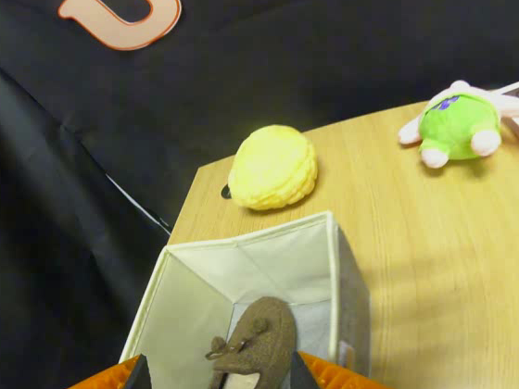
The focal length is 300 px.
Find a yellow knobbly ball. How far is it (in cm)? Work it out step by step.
Pixel: (273, 166)
Opposite edges: (230, 168), (318, 168)
Span in pixels = 318 - 230 = 88 px
Real span ≈ 14.3 cm
Distance = focal length × real span / span in pixels = 300 × 14.3 / 88 = 48.8 cm
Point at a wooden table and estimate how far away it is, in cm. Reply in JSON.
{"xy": [468, 258], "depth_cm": 26.8}
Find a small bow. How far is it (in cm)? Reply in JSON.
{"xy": [259, 327], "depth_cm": 32.8}
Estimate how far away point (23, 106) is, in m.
0.719
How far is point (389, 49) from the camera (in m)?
0.441
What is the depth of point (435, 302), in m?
0.267
